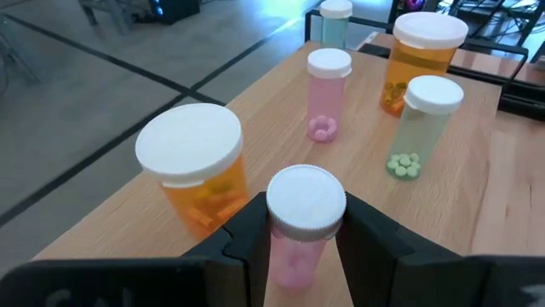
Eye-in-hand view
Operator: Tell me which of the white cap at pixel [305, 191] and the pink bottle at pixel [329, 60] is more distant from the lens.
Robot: the pink bottle
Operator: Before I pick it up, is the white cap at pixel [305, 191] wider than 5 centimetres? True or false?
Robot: false
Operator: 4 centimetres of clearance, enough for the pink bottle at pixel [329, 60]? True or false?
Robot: true
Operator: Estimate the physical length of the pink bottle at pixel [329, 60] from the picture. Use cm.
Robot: about 6.4 centimetres
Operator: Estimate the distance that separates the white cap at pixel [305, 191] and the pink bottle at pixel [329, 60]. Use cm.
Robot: about 10.4 centimetres
